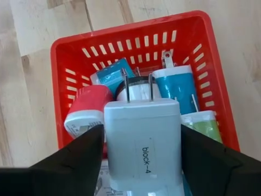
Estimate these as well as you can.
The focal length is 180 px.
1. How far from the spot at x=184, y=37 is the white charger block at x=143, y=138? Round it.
around 8 centimeters
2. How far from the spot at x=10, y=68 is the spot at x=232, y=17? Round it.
around 23 centimeters
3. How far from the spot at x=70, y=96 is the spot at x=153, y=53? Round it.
around 7 centimeters
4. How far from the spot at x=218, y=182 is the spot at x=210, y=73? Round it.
around 7 centimeters
